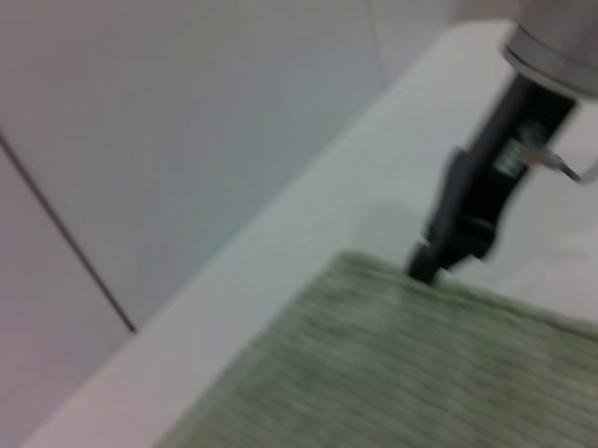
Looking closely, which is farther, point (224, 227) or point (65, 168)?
point (224, 227)

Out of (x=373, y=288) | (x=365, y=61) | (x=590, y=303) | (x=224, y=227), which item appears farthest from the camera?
(x=365, y=61)

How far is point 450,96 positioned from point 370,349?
1.060ft

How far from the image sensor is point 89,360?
430 mm

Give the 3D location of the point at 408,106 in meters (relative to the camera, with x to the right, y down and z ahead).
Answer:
(0.121, -0.125, 0.594)

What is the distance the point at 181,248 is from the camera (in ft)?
1.55

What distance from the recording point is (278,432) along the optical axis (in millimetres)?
343

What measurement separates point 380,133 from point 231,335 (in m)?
0.27

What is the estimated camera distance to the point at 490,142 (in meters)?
0.31

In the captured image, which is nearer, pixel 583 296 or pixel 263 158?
pixel 583 296

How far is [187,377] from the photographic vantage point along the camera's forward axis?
0.40 meters

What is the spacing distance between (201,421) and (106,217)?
0.16m

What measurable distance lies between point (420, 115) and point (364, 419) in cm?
34.2

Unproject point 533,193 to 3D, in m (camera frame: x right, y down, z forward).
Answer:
(0.187, -0.025, 0.444)

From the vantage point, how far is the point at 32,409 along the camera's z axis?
1.324 ft

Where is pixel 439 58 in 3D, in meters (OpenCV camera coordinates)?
(0.168, -0.193, 0.656)

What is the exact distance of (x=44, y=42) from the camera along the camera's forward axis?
35.2cm

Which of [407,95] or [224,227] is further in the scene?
[407,95]

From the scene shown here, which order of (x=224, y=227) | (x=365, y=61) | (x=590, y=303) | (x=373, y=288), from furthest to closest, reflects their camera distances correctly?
(x=365, y=61)
(x=224, y=227)
(x=373, y=288)
(x=590, y=303)

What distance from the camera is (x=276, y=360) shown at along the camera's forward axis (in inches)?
15.20

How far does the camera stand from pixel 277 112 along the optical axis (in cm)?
51.5

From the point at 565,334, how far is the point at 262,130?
0.962 feet
